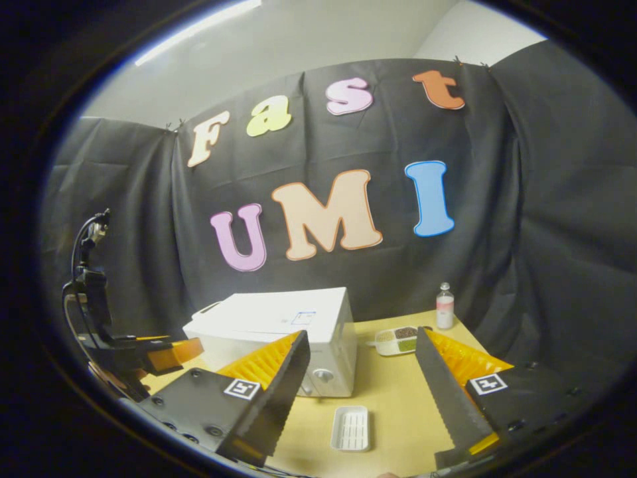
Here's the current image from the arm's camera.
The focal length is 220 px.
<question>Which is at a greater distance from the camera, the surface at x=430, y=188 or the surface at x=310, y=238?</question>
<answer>Of the pair the surface at x=430, y=188 and the surface at x=310, y=238, the one farther out is the surface at x=310, y=238.</answer>
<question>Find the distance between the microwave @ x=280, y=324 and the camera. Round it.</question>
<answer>The distance between the camera and the microwave @ x=280, y=324 comes out to 0.43m.</answer>
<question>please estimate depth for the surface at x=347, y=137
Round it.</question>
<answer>The image puts the surface at x=347, y=137 at a depth of 0.69m.</answer>
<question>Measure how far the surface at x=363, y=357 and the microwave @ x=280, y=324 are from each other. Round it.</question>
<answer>The segment joining the surface at x=363, y=357 and the microwave @ x=280, y=324 has a length of 0.32m.</answer>
